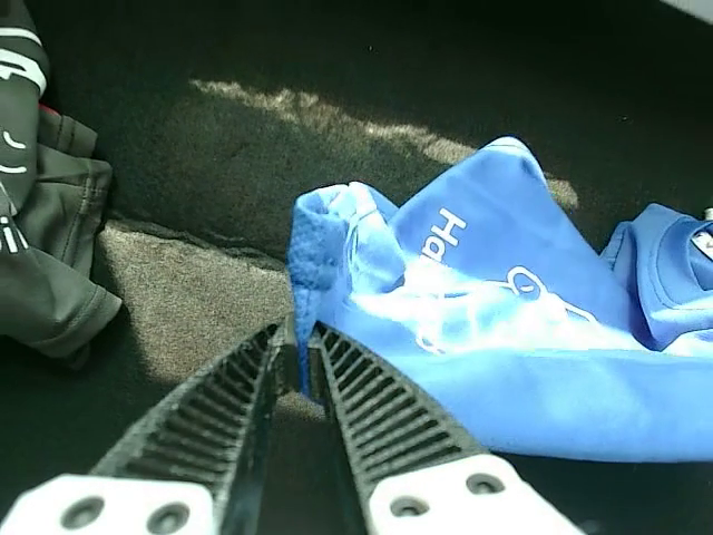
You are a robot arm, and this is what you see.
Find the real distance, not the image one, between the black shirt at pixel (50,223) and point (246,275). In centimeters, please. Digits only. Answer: 11.6
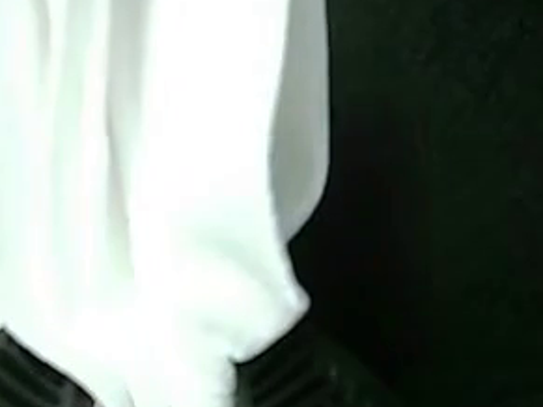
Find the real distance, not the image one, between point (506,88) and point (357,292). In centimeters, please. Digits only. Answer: 4.8
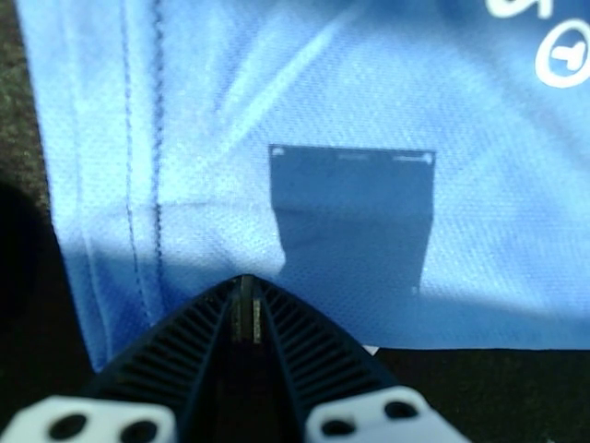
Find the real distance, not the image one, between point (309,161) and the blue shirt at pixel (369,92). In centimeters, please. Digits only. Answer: 2.5
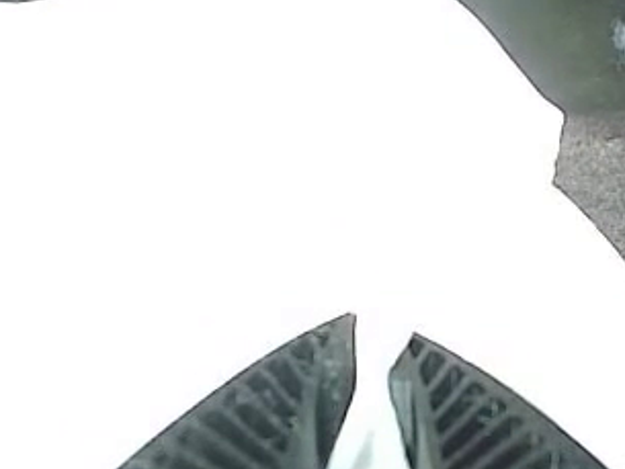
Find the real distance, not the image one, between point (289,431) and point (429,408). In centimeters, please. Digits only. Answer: 1.9
